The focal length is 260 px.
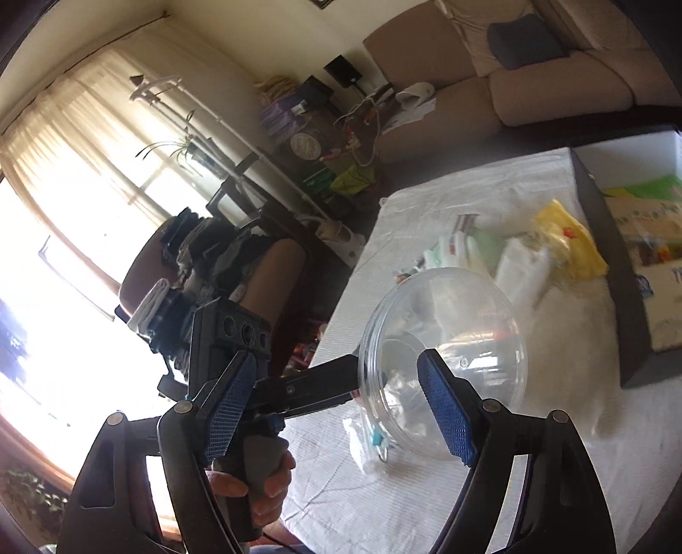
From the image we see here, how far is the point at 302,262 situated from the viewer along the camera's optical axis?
3.536 feet

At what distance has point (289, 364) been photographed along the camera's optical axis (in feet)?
3.559

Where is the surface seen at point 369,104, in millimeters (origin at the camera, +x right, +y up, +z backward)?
(175, 916, -1113)

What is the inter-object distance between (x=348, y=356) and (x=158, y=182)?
1.684 m

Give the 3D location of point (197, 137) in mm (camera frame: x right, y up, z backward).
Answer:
(-712, 755, -1069)

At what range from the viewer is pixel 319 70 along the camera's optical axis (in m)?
1.425

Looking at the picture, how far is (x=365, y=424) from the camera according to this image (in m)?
0.362

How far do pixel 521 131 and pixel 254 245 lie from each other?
118.4 centimetres

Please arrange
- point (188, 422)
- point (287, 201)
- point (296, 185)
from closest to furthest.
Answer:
point (188, 422), point (296, 185), point (287, 201)

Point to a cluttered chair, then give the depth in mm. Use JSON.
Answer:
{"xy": [205, 256], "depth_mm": 1012}

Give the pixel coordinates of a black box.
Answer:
(614, 277)

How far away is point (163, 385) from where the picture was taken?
0.679 meters

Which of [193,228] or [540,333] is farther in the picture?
[193,228]

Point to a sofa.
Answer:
(533, 85)

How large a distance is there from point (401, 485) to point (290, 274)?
86.8cm

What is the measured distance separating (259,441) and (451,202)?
22.26 inches

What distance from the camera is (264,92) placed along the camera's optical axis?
1507 millimetres

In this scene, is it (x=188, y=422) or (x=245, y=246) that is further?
(x=245, y=246)

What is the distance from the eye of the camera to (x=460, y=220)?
1.352 feet

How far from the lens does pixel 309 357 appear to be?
1.024 m
